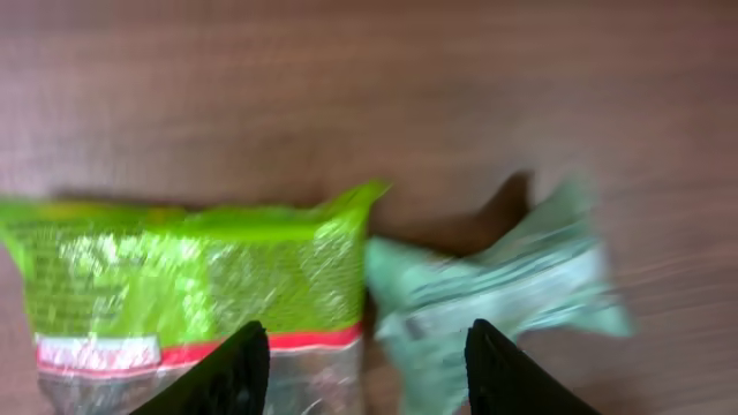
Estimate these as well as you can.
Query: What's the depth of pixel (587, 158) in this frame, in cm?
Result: About 19.8 cm
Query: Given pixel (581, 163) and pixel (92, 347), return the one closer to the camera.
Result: Pixel (92, 347)
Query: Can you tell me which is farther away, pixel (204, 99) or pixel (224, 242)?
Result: Pixel (204, 99)
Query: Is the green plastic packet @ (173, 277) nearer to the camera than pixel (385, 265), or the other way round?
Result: The green plastic packet @ (173, 277)
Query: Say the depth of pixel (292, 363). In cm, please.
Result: About 15.0 cm
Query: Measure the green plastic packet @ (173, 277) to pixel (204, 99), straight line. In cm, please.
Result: About 7.5 cm
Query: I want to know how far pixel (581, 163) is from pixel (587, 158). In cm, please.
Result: About 0.4 cm
